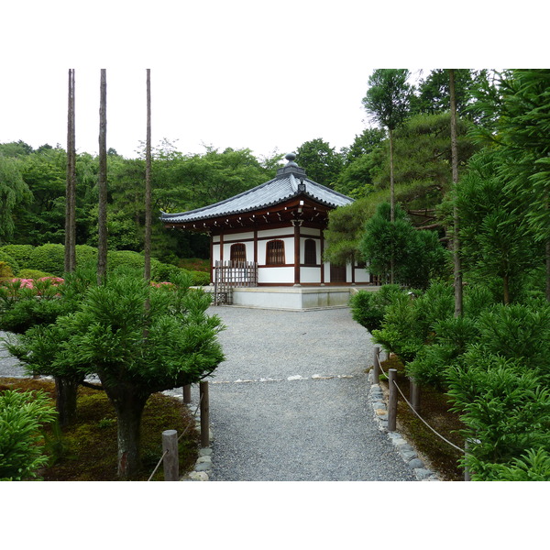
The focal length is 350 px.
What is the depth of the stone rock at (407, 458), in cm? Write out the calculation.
Edge pixels: (399, 454), (417, 454)
Actual size ~ 11.1 cm
Size in the image = 417 - 399 = 18 px
Distance from the camera = focal length * actual size / size in the image = 350 * 11.1 / 18 = 215.8 cm
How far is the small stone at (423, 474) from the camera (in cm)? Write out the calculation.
Edge pixels: (413, 473), (434, 473)
Actual size ~ 12.6 cm
Size in the image = 434 - 413 = 21 px
Distance from the camera = focal length * actual size / size in the image = 350 * 12.6 / 21 = 210.0 cm
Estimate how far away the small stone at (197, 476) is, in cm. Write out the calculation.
Edge pixels: (188, 476), (208, 476)
Actual size ~ 11.7 cm
Size in the image = 208 - 188 = 20 px
Distance from the camera = focal length * actual size / size in the image = 350 * 11.7 / 20 = 204.7 cm
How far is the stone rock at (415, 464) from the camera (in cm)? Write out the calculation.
Edge pixels: (407, 465), (423, 462)
Actual size ~ 9.3 cm
Size in the image = sqrt((423 - 407)**2 + (465 - 462)**2) = 16 px
Distance from the camera = focal length * actual size / size in the image = 350 * 9.3 / 16 = 203.4 cm
